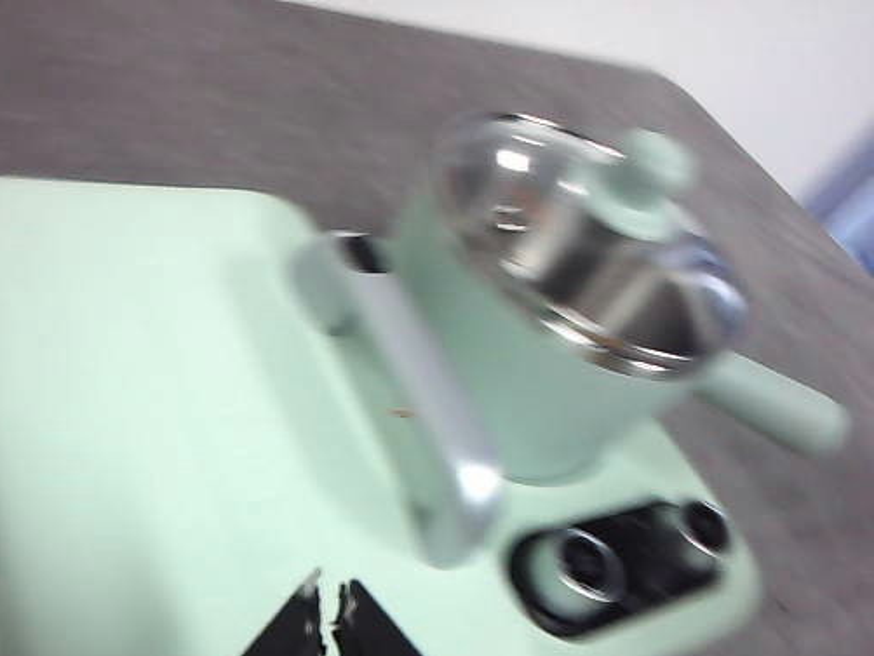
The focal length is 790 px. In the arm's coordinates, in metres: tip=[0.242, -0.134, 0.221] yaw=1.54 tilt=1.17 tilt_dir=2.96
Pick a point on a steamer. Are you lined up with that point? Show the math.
Steamer: pixel (528, 383)
Spot straight below the gripper: below the image
Offset right in the image ≈ 0.112 m
Offset up in the image ≈ 0.171 m
Image right, in the arm's axes = (cos(yaw), sin(yaw)) = (cos(1.54), sin(1.54)) = (0.031, 1.000)
Image up, in the arm's axes = (-sin(yaw), cos(yaw)) = (-1.000, 0.031)
Move = offset right × image right + offset up × image up = 0.112 × (0.031, 1.000) + 0.171 × (-1.000, 0.031) = (-0.168, 0.117) m
Goal = tip + move = (0.242, -0.134) + (-0.168, 0.117) = (0.074, -0.017) m
Distance to move = √((-0.168)² + 0.117²) = 0.205 m
Lined up (within 0.02 m)? 0.205 ≥ 0.02, so no
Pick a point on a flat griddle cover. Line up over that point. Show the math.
Flat griddle cover: pixel (145, 435)
Spot straight below the gripper: below the image
Offset right in the image ≈ -0.032 m
Offset up in the image ≈ 0.117 m
Image right, in the arm's axes = (cos(yaw), sin(yaw)) = (cos(1.54), sin(1.54)) = (0.031, 1.000)
Image up, in the arm's axes = (-sin(yaw), cos(yaw)) = (-1.000, 0.031)
Move = offset right × image right + offset up × image up = -0.032 × (0.031, 1.000) + 0.117 × (-1.000, 0.031) = (-0.118, -0.028) m
Goal = tip + move = (0.242, -0.134) + (-0.118, -0.028) = (0.124, -0.162) m
Distance to move = √((-0.118)² + (-0.028)²) = 0.121 m
Lined up before the move (within 0.02 m)? 0.121 ≥ 0.02, so no
